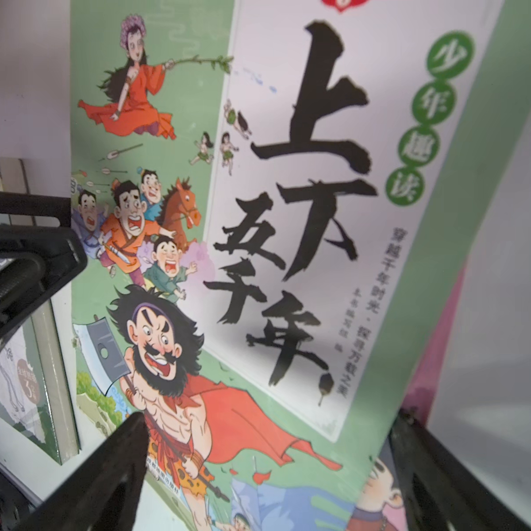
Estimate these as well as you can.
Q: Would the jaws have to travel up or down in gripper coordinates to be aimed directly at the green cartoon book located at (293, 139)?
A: Up.
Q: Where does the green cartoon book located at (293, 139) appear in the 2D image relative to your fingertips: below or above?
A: Above.
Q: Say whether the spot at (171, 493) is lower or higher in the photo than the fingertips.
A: Lower.
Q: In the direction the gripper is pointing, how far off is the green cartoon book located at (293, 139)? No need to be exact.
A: Approx. 4 centimeters.
